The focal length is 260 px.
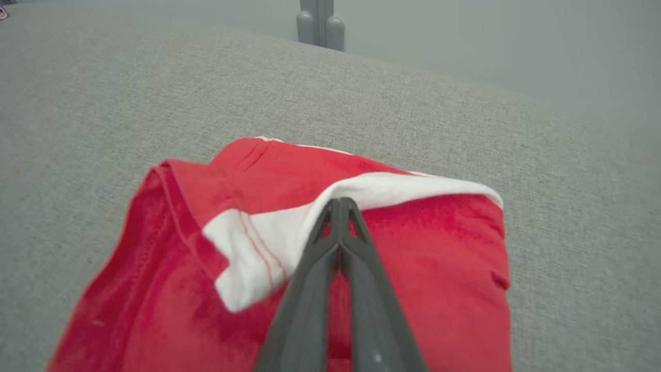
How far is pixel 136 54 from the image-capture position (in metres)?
0.24

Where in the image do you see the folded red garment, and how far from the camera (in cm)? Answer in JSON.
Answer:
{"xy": [439, 243], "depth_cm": 11.7}

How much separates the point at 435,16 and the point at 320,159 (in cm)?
49.4

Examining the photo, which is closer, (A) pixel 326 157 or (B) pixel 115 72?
(A) pixel 326 157

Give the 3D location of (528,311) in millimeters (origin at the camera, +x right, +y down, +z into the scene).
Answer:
(107, 68, 133)

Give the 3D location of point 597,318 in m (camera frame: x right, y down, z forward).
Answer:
(0.148, 0.074, 0.132)

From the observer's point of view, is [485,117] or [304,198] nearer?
[304,198]

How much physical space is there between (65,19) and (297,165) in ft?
1.29

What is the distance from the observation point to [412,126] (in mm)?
199

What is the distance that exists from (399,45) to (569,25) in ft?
0.95

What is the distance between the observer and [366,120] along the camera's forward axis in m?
0.20

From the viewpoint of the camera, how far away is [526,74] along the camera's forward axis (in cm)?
49.9

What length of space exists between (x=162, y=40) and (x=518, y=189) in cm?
34.9

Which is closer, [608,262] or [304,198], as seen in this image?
[304,198]

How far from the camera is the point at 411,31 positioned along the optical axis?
0.50 meters

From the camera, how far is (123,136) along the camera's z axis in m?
0.19

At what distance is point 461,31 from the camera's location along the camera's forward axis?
475mm

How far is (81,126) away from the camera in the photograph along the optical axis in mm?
191
